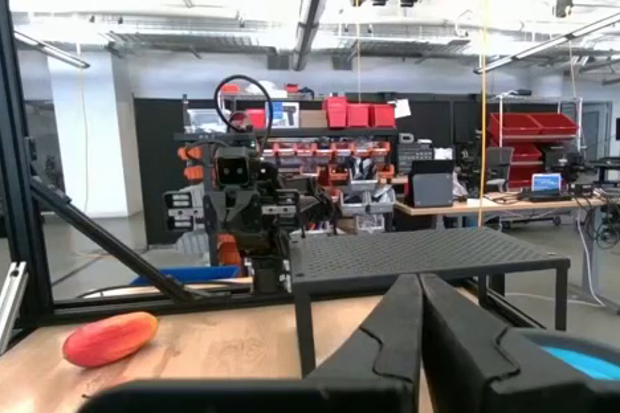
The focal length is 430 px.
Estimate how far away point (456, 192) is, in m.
2.764
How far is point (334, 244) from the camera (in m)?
0.641
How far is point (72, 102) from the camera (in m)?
5.166
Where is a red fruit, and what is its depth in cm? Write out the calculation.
Location: (109, 339)
Edges: (104, 319), (116, 359)
Apparent size = √((116 − 104)² + (359 − 319)²) = 42 px
Real size ≈ 6.2 cm
Depth = focal length × real size / apparent size = 430 × 6.2 / 42 = 63.5 cm
